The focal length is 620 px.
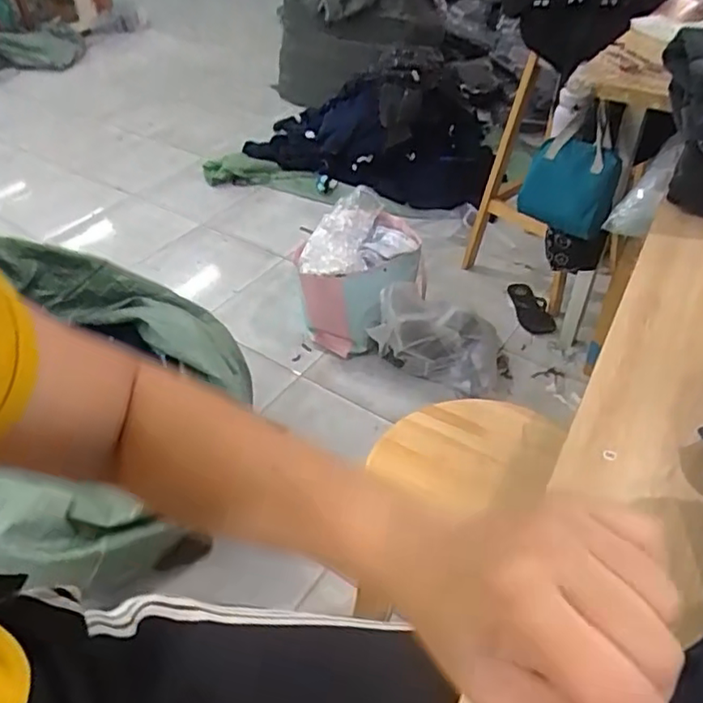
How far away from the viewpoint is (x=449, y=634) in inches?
8.88

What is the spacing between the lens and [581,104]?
3.891ft

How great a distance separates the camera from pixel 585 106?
116.3 cm

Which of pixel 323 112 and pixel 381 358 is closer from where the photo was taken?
pixel 381 358

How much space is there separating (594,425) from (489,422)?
0.716 feet

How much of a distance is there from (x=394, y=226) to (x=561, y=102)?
26.02 inches

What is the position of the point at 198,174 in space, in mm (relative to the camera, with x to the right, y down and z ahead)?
(-628, -728, 2529)

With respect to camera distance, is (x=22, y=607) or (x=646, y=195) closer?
(x=22, y=607)

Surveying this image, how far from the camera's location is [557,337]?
1733 mm

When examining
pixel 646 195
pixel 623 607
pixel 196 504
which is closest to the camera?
pixel 623 607

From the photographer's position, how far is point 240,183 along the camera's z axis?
2469 millimetres

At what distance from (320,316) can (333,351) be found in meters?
0.119

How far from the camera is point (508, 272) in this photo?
2.041 meters

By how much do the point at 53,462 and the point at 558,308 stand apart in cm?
170.2

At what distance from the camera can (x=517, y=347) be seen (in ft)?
5.713

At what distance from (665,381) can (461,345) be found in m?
0.964

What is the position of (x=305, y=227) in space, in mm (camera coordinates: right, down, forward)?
(-170, -459, 2286)

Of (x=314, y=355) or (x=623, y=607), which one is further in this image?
(x=314, y=355)

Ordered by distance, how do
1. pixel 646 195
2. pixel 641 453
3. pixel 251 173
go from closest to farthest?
pixel 641 453
pixel 646 195
pixel 251 173

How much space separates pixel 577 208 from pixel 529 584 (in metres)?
1.258

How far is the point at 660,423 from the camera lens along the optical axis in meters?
0.565

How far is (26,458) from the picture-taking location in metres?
0.341

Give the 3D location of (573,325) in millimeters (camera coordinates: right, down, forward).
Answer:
(624, -74, 1728)
